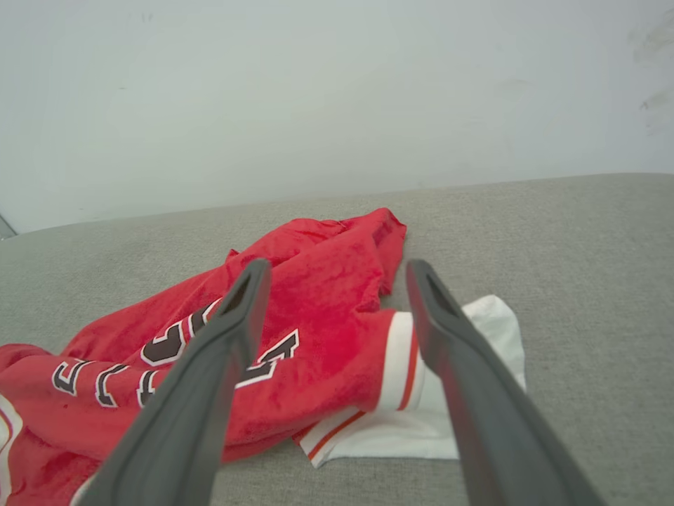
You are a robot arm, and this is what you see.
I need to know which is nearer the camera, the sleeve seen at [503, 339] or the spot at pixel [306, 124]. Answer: The sleeve seen at [503, 339].
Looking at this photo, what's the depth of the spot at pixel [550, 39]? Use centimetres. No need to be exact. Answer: 47 cm.
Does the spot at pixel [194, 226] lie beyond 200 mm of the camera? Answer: Yep.
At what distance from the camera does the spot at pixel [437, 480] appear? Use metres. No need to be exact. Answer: 0.18 m.
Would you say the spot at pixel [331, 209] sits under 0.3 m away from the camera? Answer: Nope.
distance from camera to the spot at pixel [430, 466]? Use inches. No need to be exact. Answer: 7 in.
